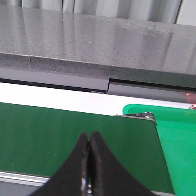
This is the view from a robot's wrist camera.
(1) State how much farther from the camera pixel <170, 20> is than pixel <88, 102>. Round it.
Solution: 53 centimeters
(2) Tell me which of the small red light at <187, 94> and the green tray at <192, 139> is more distant from the lens.
Solution: the small red light
(3) In three-dimensional space, how far apart are the green tray at <192, 139> and the small red light at <187, 94>? Round it.
Solution: 16 centimeters
